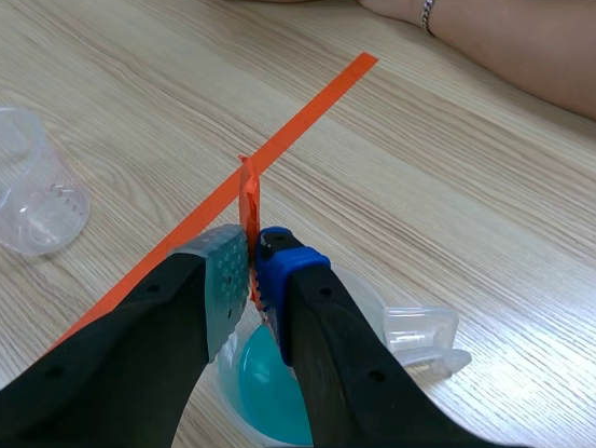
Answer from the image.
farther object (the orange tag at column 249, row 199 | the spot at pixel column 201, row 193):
The spot at pixel column 201, row 193.
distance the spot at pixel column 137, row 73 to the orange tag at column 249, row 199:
15.2 in.
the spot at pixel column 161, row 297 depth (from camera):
3.3 in.
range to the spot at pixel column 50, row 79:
17.9 in.
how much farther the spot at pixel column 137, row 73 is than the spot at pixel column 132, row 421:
14.6 in.
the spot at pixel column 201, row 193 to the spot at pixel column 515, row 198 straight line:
10.1 in.
